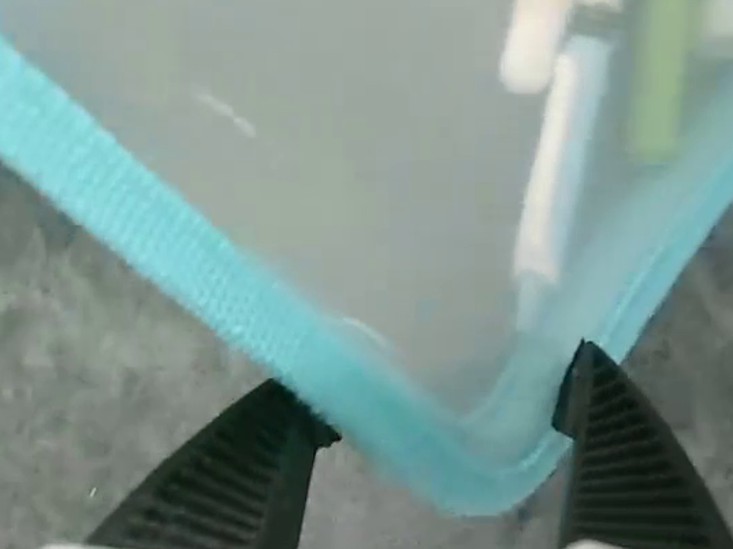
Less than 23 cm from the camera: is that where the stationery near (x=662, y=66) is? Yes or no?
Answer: yes
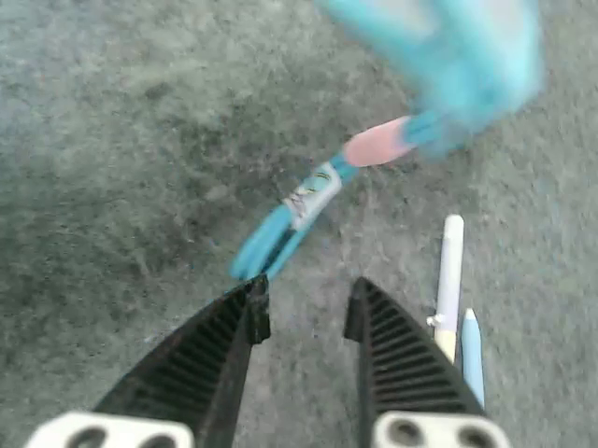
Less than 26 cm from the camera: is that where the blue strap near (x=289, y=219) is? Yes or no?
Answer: yes
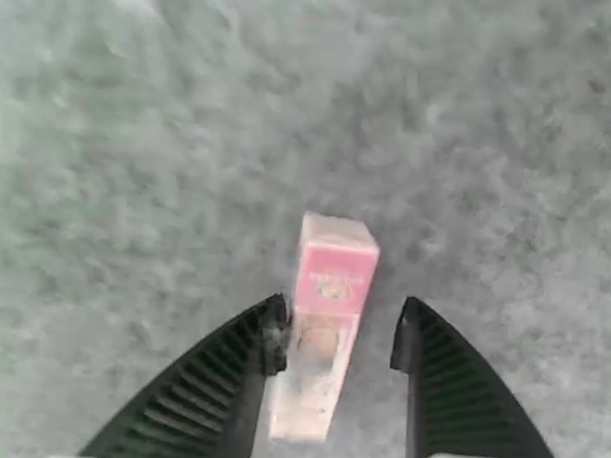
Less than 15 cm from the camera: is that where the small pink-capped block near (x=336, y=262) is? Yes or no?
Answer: yes
